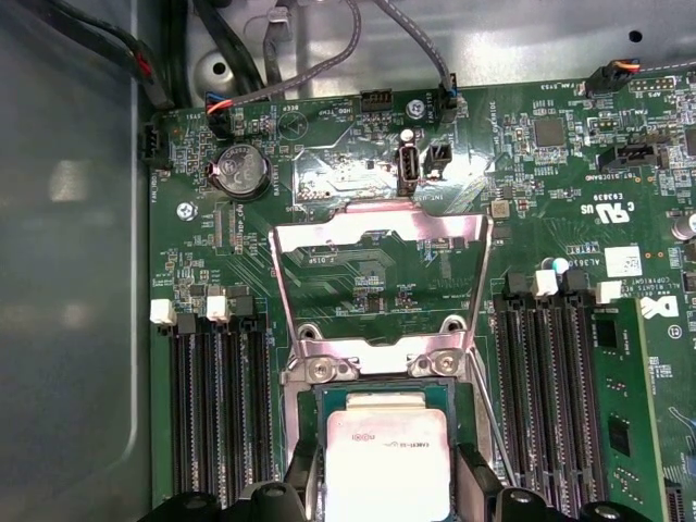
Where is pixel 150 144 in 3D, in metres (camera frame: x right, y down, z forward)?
(-0.078, -0.048, 0.169)

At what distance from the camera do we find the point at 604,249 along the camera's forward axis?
0.17m

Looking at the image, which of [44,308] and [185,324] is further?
[185,324]

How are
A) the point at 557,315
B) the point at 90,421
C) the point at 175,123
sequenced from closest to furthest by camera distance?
the point at 90,421 → the point at 557,315 → the point at 175,123

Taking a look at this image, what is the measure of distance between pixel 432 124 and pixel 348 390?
10.9cm

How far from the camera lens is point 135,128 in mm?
172

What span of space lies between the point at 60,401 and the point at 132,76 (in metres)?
0.12

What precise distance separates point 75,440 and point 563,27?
0.25m

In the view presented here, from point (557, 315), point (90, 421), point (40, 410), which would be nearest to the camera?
point (40, 410)

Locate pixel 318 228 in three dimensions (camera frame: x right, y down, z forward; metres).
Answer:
(-0.008, -0.010, 0.119)

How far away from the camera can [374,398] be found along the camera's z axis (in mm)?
154

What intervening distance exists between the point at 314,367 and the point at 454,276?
6.3 centimetres

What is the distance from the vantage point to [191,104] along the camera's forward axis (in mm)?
195

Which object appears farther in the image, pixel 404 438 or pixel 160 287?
pixel 160 287

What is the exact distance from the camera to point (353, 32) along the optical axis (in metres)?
0.18

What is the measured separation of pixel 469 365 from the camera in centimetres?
16.0

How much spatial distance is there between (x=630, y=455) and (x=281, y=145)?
0.543 ft

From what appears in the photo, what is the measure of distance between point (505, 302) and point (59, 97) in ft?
0.54

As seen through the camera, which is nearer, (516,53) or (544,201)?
(544,201)

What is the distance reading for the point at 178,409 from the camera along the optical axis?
163 millimetres

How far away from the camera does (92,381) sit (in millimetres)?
138

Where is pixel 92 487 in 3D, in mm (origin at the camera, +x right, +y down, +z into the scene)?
(-81, 70, 135)

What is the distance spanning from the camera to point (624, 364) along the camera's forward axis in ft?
0.45
